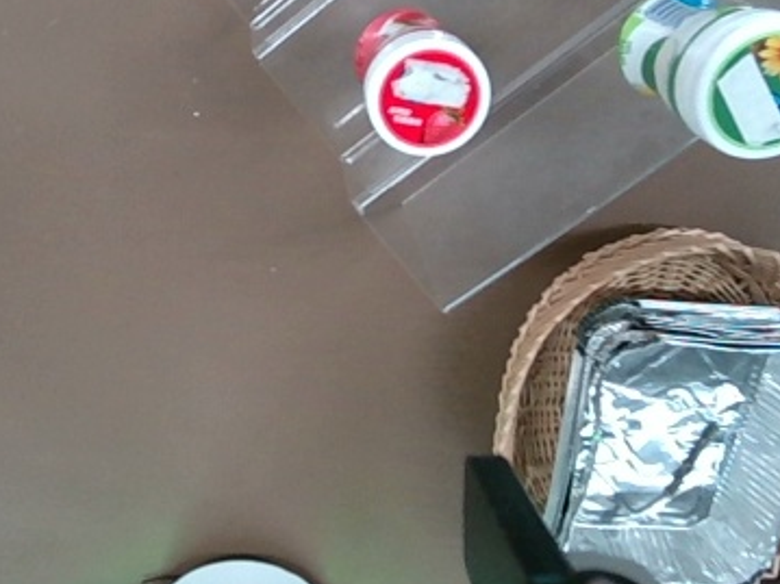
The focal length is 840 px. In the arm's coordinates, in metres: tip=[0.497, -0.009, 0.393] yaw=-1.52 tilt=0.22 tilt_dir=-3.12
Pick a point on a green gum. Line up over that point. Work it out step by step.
Green gum: at (744, 77)
Where the gripper would land: (263, 46)
Gap right in the image ≈ 0.180 m
Gap up in the image ≈ 0.029 m, after correcting for the viewing angle (in raw pixels, the point is below the landing spot)
Image right, in the arm's axes = (cos(yaw), sin(yaw)) = (cos(-1.52), sin(-1.52)) = (0.051, -0.999)
Image up, in the arm's axes = (-sin(yaw), cos(yaw)) = (0.999, 0.051)
Move = gap right × image right + gap up × image up = 0.180 × (0.051, -0.999) + 0.029 × (0.999, 0.051) = (0.038, -0.178) m
Target = tip + move = (0.497, -0.009) + (0.038, -0.178) = (0.535, -0.187) m
Length of the move = √(0.038² + (-0.178)²) = 0.182 m
Lined up already (within 0.02 m)? 0.182 ≥ 0.02, so no
